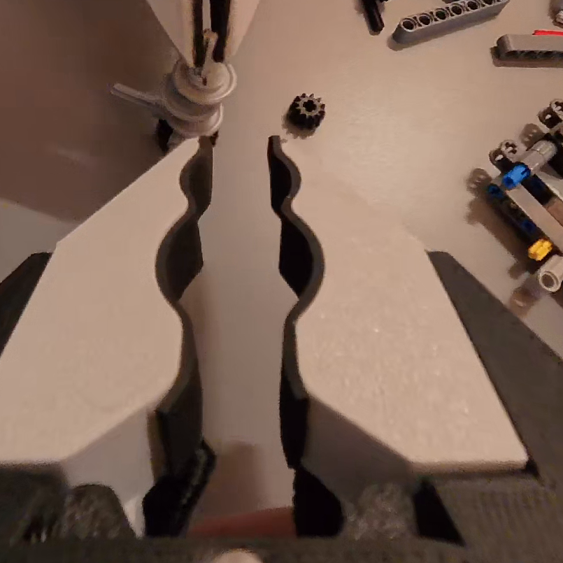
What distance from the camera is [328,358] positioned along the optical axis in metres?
0.079

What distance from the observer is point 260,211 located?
0.192 m

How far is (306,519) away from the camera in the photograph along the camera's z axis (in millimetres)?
172

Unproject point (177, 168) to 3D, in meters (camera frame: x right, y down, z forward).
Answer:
(-0.022, -0.024, 0.113)

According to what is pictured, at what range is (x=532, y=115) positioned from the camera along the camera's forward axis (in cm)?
22.4

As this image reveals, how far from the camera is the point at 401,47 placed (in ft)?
0.723

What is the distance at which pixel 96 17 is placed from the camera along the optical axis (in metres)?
0.198

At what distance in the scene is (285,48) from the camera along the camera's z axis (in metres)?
0.210

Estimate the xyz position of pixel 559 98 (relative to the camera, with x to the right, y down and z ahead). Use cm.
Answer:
(10.3, -7.0, 21.1)

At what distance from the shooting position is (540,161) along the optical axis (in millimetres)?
196

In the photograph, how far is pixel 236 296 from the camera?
183 mm

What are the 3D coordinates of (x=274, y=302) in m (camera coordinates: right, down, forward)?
(-0.003, 0.005, 0.185)
